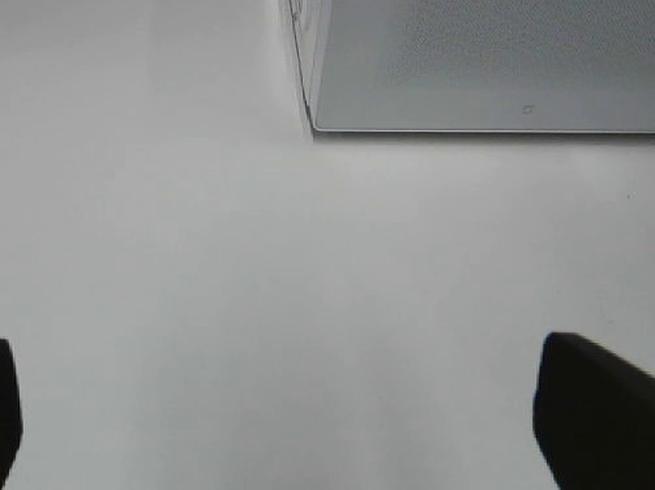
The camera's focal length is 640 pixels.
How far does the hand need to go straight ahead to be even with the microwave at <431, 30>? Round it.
34 cm

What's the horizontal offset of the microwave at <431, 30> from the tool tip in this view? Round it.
Right 11 cm

